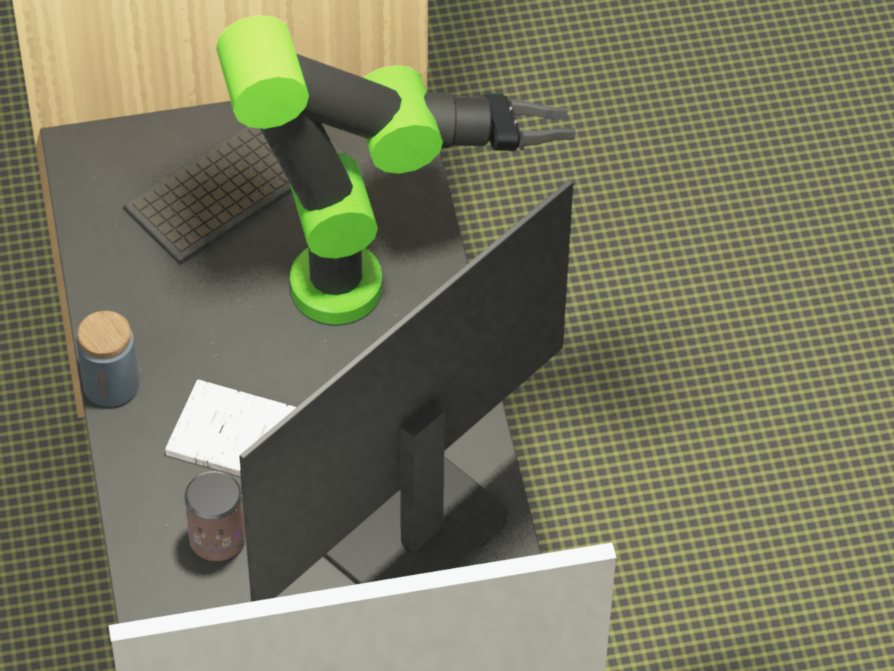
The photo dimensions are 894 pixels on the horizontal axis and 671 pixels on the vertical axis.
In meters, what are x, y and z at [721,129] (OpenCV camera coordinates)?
(0.482, -0.361, 5.514)

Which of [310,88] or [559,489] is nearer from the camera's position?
[310,88]

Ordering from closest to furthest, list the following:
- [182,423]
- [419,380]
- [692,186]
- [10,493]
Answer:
1. [419,380]
2. [182,423]
3. [10,493]
4. [692,186]

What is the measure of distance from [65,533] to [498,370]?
3.974ft

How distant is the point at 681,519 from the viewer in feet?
16.533

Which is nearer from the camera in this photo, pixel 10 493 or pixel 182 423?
pixel 182 423

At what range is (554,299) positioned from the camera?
4.047 meters

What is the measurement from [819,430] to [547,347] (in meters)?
1.134

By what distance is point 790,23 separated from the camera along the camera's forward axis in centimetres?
565.9

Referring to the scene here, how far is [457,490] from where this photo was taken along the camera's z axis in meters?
4.175

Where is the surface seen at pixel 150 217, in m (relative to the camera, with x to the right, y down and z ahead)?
(-0.419, -0.167, 4.434)

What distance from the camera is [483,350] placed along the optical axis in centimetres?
397.4

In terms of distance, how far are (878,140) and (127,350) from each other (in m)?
1.805

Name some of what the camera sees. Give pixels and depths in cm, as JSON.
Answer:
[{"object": "can", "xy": [214, 516], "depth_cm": 403.2}]

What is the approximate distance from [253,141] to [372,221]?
0.389 meters

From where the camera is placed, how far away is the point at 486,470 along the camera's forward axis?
13.800 feet

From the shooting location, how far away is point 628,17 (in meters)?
5.665

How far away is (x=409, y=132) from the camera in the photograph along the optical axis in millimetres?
4109
